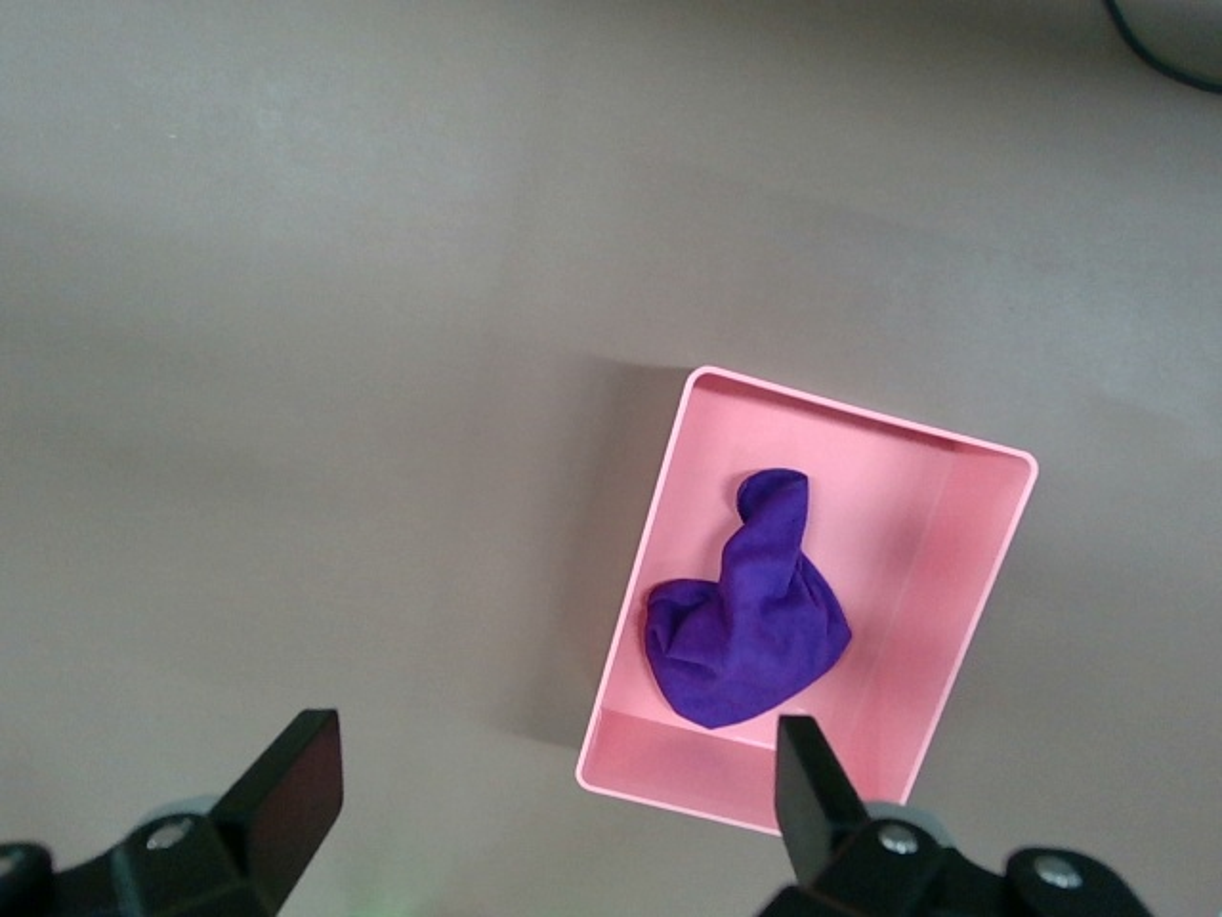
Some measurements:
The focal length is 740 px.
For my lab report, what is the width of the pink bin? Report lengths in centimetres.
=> 25.3 centimeters
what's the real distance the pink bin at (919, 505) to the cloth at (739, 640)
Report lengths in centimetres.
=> 18.4 centimeters
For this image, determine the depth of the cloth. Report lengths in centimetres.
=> 57.8 centimeters
